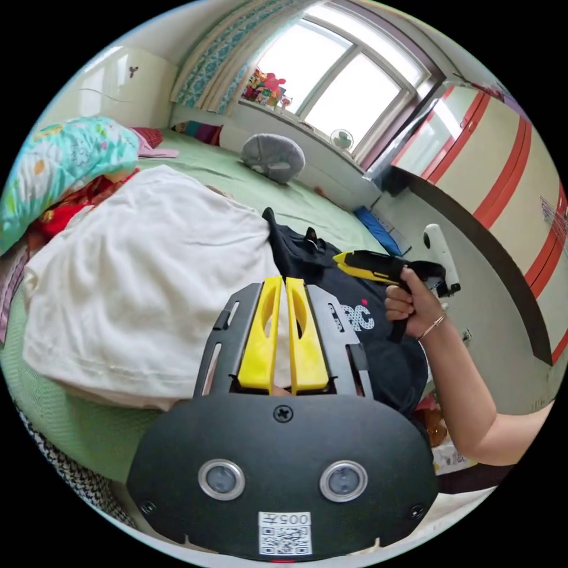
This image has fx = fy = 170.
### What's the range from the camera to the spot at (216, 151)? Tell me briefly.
Estimated at 1081mm.

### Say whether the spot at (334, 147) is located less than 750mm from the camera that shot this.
no

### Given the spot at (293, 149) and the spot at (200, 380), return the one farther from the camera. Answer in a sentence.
The spot at (293, 149) is further away.

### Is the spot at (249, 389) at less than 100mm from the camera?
yes

